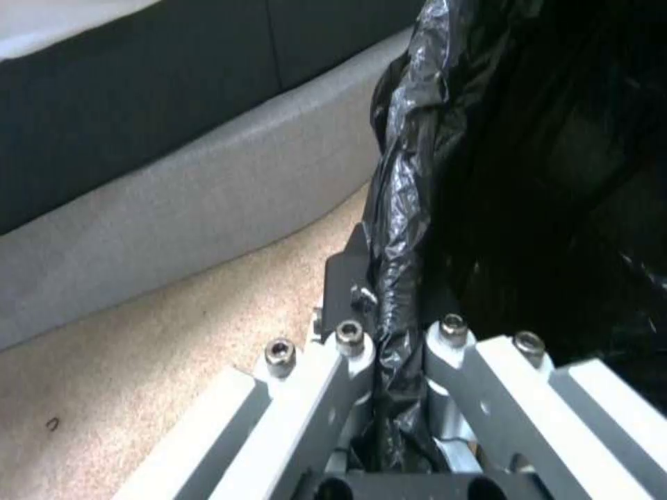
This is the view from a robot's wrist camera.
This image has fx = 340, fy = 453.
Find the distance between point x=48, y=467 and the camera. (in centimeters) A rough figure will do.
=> 42 cm.
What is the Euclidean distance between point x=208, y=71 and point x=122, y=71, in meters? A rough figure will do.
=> 0.09 m.
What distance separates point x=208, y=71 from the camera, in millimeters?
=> 422 mm.
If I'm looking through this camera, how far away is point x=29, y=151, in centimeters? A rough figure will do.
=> 35 cm.
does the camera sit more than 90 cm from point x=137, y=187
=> No.
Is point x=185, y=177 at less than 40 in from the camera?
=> Yes.
